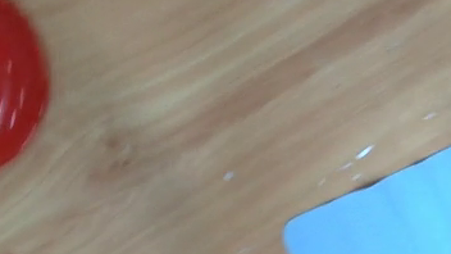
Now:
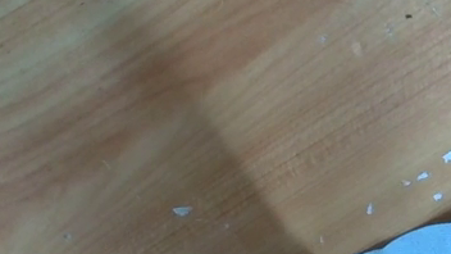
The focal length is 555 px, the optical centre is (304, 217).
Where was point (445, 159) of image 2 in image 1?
[359, 156]
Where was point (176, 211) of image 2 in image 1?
[225, 176]
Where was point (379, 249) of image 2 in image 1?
[328, 204]
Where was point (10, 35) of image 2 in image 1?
[165, 88]
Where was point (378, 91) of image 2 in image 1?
[324, 120]
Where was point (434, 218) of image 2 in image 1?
[356, 188]
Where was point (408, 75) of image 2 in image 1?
[337, 113]
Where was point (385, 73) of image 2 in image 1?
[327, 112]
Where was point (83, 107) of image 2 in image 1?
[191, 121]
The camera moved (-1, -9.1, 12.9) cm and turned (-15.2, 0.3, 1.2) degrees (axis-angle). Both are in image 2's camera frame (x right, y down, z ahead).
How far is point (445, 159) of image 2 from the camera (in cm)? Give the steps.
Same point in image 1: (359, 156)
Lens distortion: small
Corrected for the turn = (359, 156) rotated by (15.2, -0.3, -1.2) degrees = (357, -2)
Parallax in y = -2 - 159 = -161 px
Pixels from centre = -2 - 217 = -219 px
Depth = (focal length × move down - pixels from centre × move ahead) / parallax = (555 × (-9.1) - (-219) × 12.9) / (-161) = (-5050.5 - (-2825.1)) / (-161) = -2225.4 / (-161) = 13.8 cm
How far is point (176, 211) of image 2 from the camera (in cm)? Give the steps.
Same point in image 1: (225, 176)
Lens distortion: small
Corrected for the turn = (225, 176) rotated by (15.2, -0.3, -1.2) degrees = (215, 23)
Parallax in y = 23 - 211 = -188 px
Pixels from centre = 23 - 217 = -194 px
Depth = (focal length × move down - pixels from centre × move ahead) / parallax = (555 × (-9.1) - (-194) × 12.9) / (-188) = (-5050.5 - (-2502.6)) / (-188) = -2547.9 / (-188) = 13.6 cm
